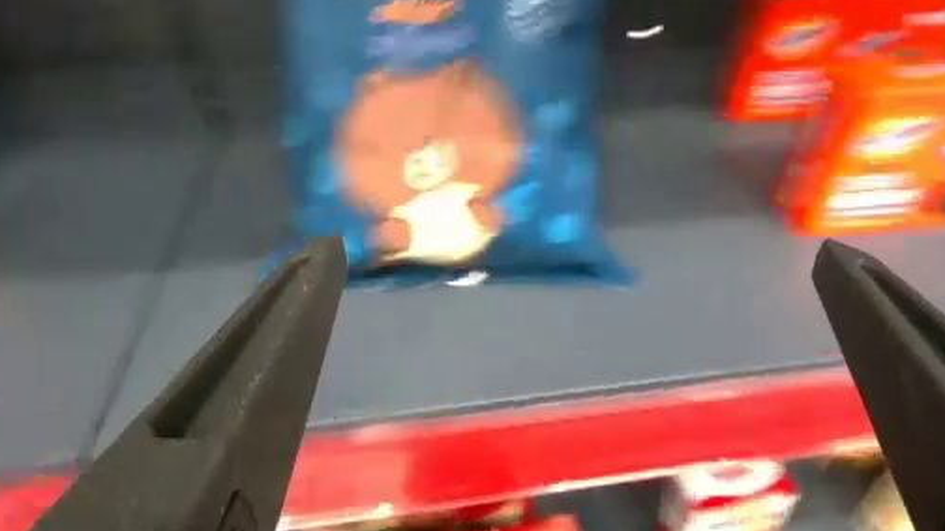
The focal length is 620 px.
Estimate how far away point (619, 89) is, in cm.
49.3
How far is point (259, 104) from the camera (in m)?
0.449
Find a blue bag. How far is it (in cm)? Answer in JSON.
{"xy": [441, 96], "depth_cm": 28.7}
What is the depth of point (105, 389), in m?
0.273
